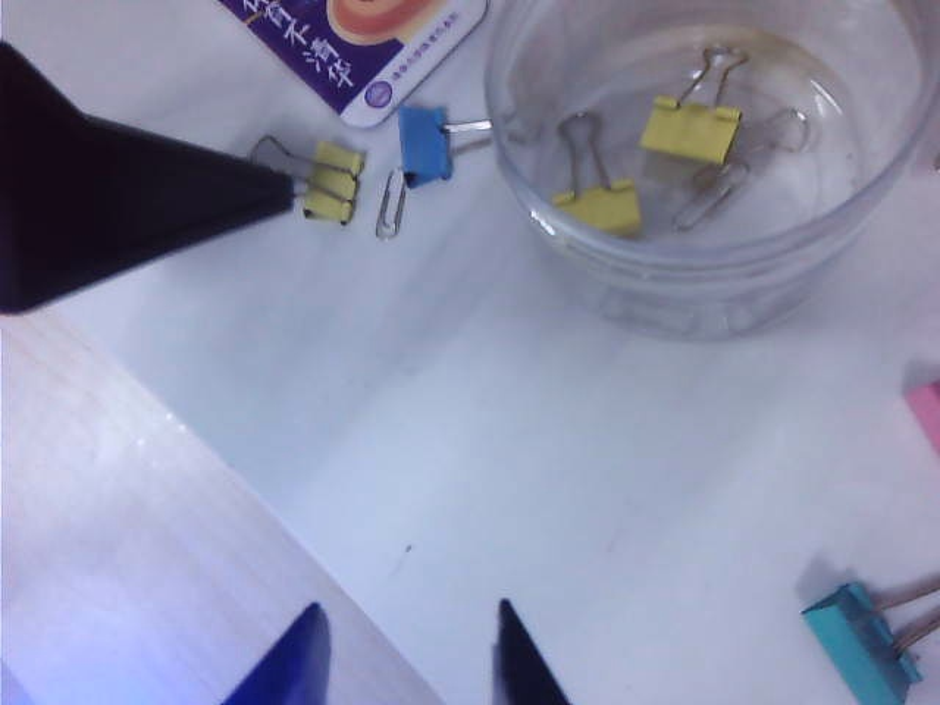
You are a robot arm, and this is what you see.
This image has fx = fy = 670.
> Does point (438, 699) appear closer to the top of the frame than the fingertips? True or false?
False.
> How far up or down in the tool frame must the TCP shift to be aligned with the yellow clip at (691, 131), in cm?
up by 3.3
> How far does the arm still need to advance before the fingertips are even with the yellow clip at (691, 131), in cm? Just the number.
14.2
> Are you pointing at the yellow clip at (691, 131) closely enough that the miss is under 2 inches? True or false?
False.
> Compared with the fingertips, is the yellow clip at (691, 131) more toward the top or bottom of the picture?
Top.
